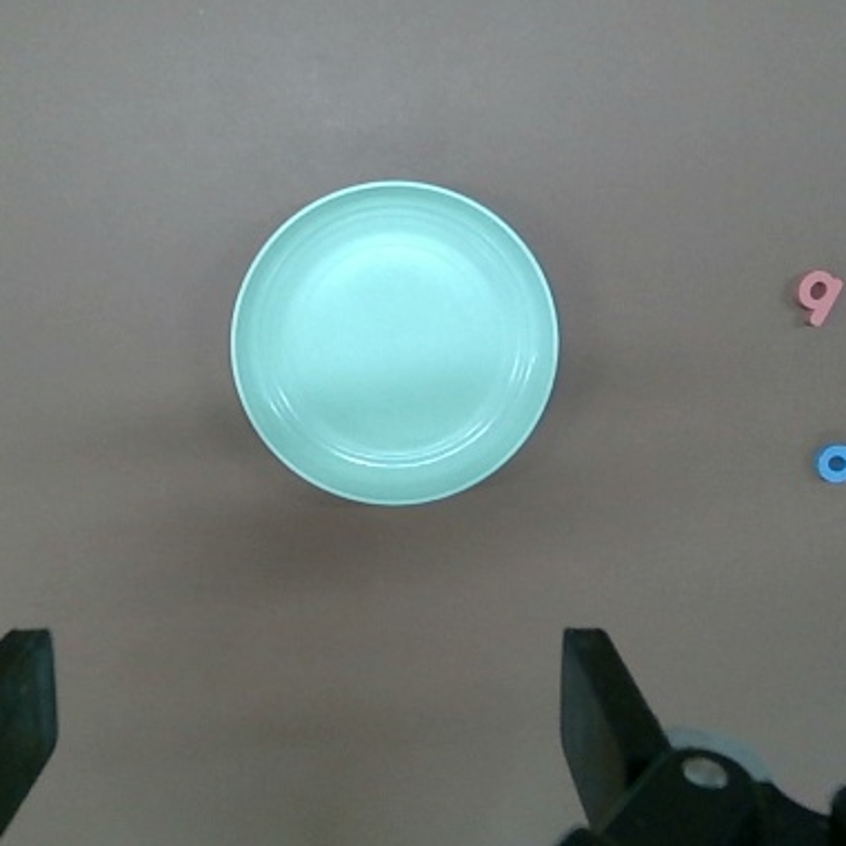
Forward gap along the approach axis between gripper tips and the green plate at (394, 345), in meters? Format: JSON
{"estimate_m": 0.380}
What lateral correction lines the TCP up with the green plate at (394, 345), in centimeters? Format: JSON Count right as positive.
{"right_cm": 2.8}
